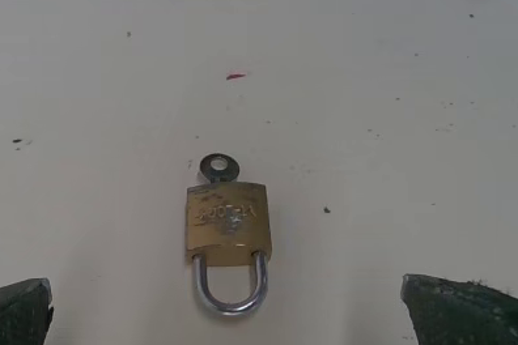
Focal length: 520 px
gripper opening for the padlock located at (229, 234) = 2.3 centimetres
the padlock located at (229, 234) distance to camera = 14.2 centimetres
